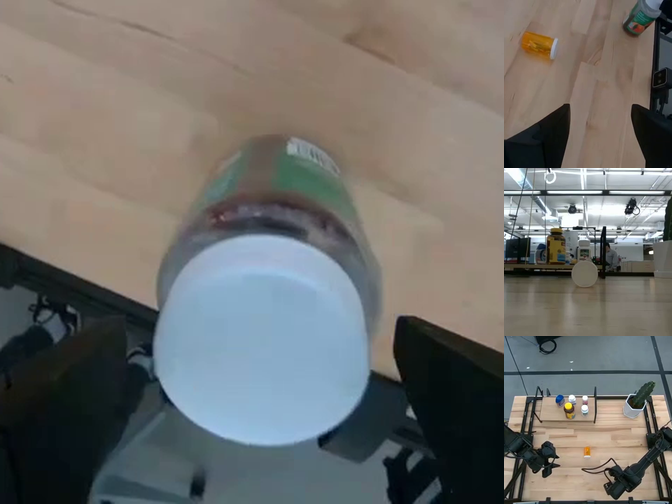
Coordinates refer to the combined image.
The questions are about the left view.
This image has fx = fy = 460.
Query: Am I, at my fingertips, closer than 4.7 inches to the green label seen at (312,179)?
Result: Yes.
